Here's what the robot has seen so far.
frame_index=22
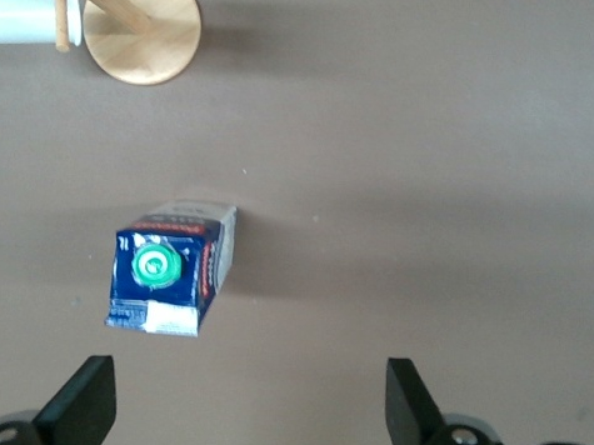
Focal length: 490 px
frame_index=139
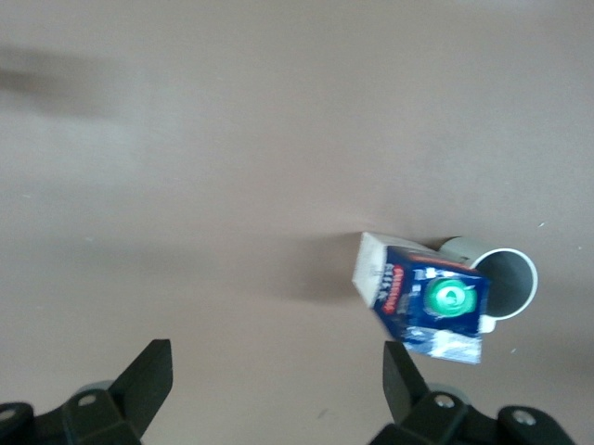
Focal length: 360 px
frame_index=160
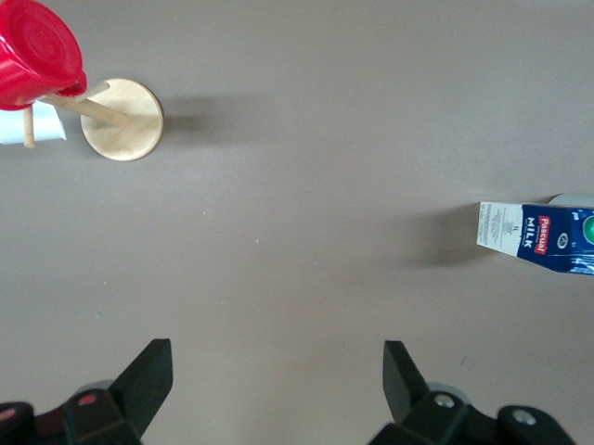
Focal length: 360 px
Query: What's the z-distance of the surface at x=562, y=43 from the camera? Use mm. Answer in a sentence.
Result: The depth at the surface at x=562, y=43 is 553 mm.
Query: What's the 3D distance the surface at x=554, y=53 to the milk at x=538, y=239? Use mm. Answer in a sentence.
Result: The surface at x=554, y=53 and the milk at x=538, y=239 are 322 mm apart.
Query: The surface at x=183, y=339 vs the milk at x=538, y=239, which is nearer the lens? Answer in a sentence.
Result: When the surface at x=183, y=339 and the milk at x=538, y=239 are compared by distance to the camera, the closer is the milk at x=538, y=239.
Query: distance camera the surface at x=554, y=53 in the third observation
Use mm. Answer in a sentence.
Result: The camera is separated from the surface at x=554, y=53 in the third observation by 555 mm.
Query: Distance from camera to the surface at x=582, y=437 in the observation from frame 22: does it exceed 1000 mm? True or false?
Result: False.
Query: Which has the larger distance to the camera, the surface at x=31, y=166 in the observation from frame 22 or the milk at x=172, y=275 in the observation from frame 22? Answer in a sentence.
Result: Given the surface at x=31, y=166 in the observation from frame 22 and the milk at x=172, y=275 in the observation from frame 22, the farther one from the lens is the surface at x=31, y=166 in the observation from frame 22.
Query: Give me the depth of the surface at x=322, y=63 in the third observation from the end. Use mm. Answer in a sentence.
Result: The distance from the camera to the surface at x=322, y=63 in the third observation from the end is 528 mm.
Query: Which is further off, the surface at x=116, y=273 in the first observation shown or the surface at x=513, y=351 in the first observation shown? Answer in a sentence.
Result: Of the pair the surface at x=116, y=273 in the first observation shown and the surface at x=513, y=351 in the first observation shown, the one farther out is the surface at x=513, y=351 in the first observation shown.
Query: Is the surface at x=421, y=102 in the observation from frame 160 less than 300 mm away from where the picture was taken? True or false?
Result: False.
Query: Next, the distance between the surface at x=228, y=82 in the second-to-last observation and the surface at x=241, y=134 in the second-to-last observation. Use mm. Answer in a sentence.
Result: The distance separating the surface at x=228, y=82 in the second-to-last observation and the surface at x=241, y=134 in the second-to-last observation is roughly 66 mm.
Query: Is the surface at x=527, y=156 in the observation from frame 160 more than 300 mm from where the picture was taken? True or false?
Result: True.
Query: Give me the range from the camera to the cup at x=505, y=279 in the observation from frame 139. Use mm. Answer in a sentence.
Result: The estimated depth of the cup at x=505, y=279 in the observation from frame 139 from the camera is 445 mm.
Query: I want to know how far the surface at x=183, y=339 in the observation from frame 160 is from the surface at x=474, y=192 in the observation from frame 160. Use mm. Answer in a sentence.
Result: The 3D distance between the surface at x=183, y=339 in the observation from frame 160 and the surface at x=474, y=192 in the observation from frame 160 comes to 542 mm.
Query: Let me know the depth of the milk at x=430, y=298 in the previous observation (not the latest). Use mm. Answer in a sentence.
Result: The distance from the camera to the milk at x=430, y=298 in the previous observation (not the latest) is 293 mm.
